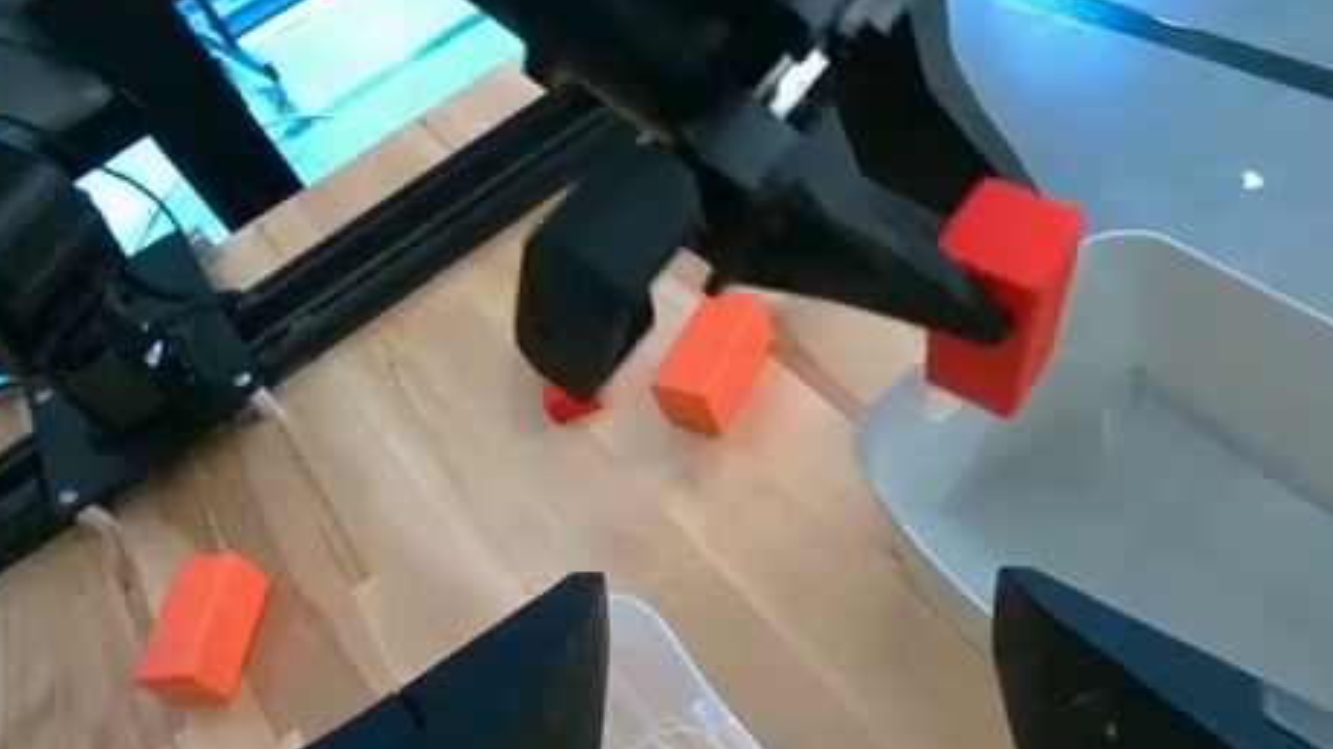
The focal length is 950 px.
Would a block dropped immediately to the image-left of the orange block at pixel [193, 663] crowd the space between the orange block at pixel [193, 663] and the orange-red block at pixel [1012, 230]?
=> no
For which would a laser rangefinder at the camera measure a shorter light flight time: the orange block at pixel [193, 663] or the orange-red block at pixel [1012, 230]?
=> the orange-red block
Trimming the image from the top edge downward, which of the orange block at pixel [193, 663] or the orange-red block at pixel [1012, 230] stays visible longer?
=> the orange block
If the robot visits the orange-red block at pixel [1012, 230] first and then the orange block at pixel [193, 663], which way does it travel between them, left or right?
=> left
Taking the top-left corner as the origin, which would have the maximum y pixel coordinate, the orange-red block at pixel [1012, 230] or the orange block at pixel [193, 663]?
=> the orange block
